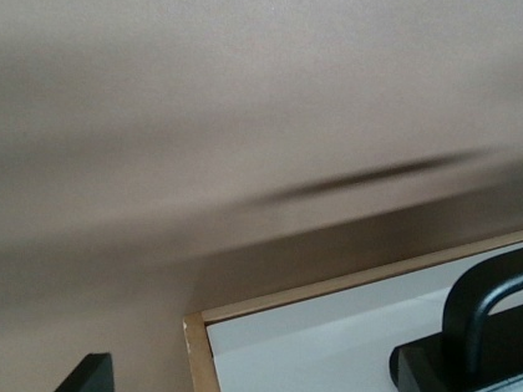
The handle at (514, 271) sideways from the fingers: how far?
right 10.0 centimetres
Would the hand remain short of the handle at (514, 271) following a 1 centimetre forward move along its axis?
yes
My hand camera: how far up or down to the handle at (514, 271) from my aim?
up 2.3 centimetres
